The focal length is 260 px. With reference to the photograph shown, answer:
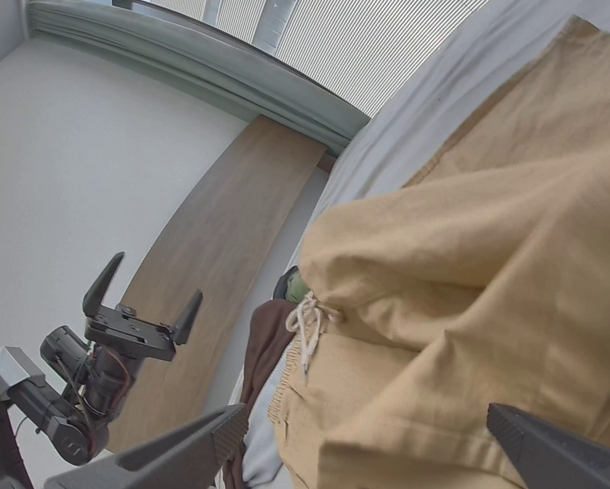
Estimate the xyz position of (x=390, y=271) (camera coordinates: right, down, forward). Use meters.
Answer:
(0.049, 0.015, 0.143)

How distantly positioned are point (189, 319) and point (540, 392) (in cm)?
34.5

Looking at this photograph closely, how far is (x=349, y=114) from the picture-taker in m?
1.133

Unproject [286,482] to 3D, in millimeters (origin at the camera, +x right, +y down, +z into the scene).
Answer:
(-37, 272, 233)

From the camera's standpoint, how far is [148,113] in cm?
119.4

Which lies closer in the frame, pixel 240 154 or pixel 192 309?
pixel 192 309

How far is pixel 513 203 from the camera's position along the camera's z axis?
0.269 feet

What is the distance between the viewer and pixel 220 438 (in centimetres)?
7.1

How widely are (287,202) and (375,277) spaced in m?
1.000

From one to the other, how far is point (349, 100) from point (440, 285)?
4.164 ft

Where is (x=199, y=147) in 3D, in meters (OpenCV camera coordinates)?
(-0.504, -0.455, 1.203)

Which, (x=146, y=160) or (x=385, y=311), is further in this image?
(x=146, y=160)

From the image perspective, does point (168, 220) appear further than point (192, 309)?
Yes

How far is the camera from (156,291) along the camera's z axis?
0.851 meters

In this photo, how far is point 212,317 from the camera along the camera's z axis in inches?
34.04

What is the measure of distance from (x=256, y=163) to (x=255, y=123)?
25.7 cm

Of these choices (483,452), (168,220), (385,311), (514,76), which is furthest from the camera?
(168,220)

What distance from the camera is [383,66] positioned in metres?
0.972

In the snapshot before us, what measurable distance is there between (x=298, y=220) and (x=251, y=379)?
757 millimetres

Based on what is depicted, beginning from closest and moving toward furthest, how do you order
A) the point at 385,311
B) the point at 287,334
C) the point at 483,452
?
1. the point at 483,452
2. the point at 385,311
3. the point at 287,334

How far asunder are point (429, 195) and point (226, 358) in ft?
2.828

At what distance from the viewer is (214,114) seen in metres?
1.312

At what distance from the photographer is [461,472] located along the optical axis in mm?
75
